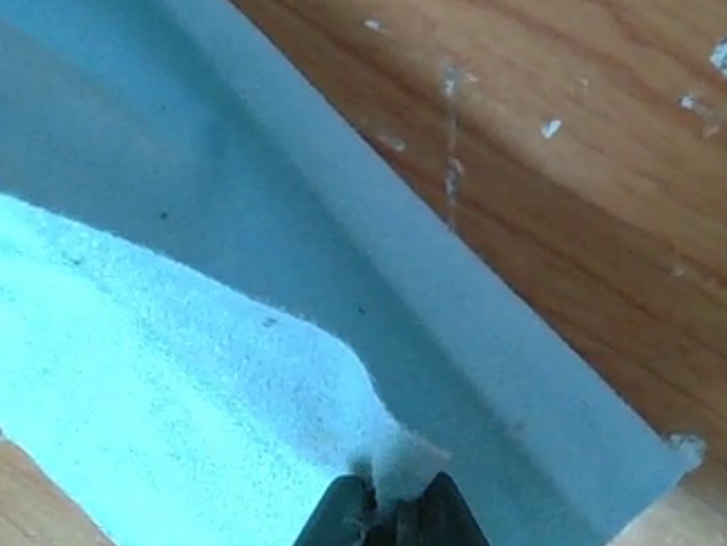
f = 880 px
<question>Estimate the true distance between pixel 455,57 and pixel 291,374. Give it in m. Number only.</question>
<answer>0.045</answer>
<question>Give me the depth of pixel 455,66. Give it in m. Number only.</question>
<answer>0.097</answer>
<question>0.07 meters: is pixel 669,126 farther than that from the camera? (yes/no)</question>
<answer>Yes.</answer>
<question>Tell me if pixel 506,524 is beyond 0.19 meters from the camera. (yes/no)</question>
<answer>No.</answer>
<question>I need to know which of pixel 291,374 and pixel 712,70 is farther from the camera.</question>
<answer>pixel 291,374</answer>
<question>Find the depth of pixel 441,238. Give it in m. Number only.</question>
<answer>0.103</answer>
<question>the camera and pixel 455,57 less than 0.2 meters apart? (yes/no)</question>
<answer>Yes.</answer>
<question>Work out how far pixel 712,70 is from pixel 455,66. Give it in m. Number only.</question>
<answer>0.027</answer>
